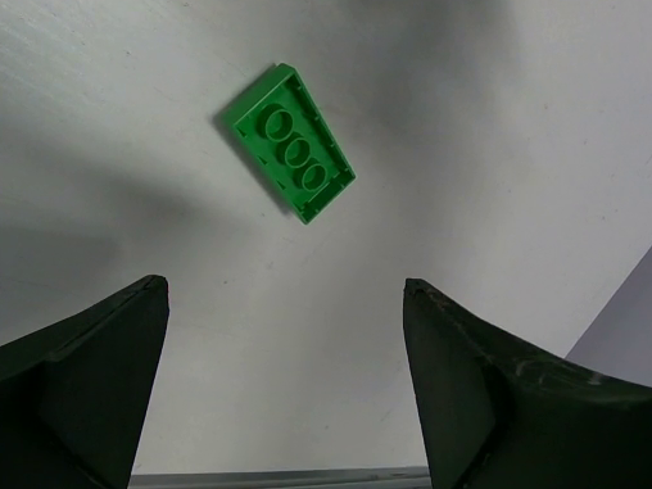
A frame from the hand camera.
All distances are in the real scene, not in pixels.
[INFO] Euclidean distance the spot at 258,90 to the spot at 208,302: 3.9 inches
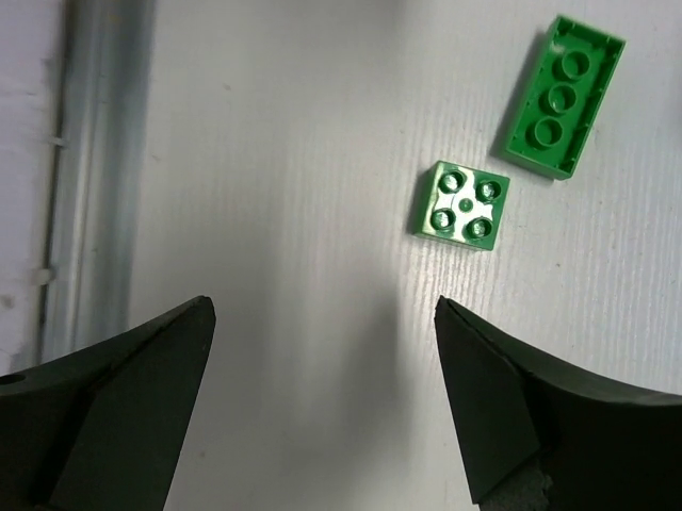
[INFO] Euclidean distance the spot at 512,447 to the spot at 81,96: 8.9 inches
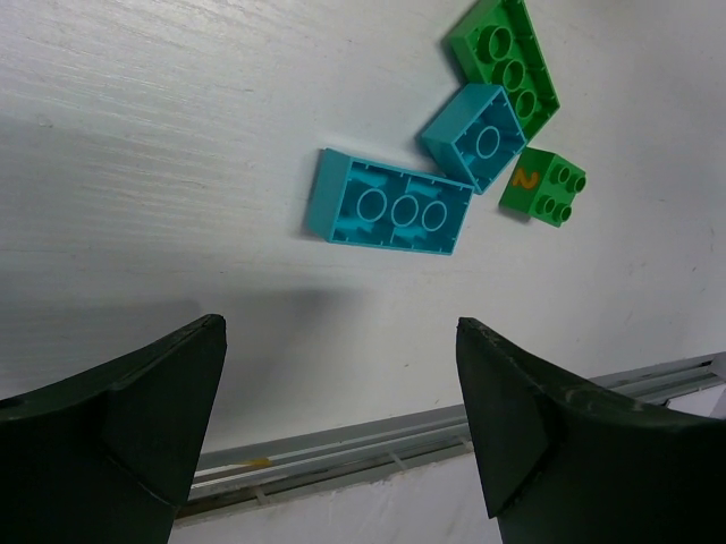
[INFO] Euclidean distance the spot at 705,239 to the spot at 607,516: 17.0 inches
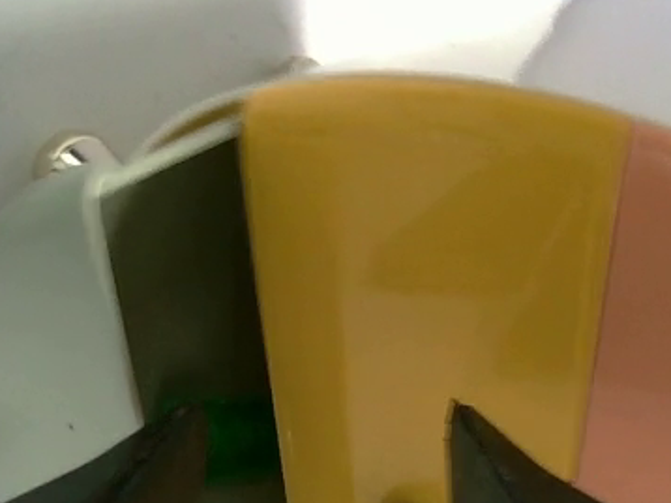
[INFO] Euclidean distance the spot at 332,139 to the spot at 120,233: 1.9 inches
